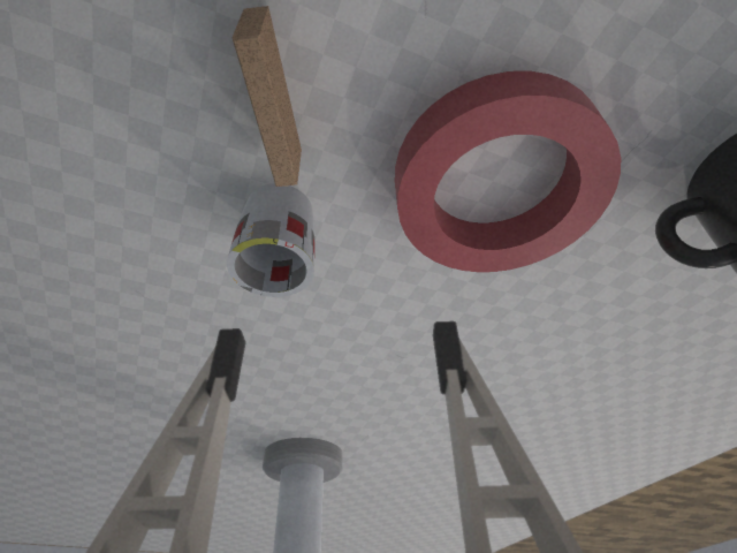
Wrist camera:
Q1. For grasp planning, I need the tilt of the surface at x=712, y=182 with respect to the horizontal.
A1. 89 deg

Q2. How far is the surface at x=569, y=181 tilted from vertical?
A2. 0 deg

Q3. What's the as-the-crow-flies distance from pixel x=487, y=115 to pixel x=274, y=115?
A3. 9.5 cm

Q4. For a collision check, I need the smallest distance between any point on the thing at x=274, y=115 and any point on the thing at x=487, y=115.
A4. 5.1 cm

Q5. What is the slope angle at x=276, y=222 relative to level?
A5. 88 deg

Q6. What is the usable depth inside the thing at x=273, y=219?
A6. 4.3 cm

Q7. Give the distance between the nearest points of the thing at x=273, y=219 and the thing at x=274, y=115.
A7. 1.9 cm

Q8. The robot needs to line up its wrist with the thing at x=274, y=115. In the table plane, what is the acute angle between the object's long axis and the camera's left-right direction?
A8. 84 deg

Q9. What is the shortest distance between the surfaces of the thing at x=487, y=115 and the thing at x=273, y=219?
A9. 4.8 cm

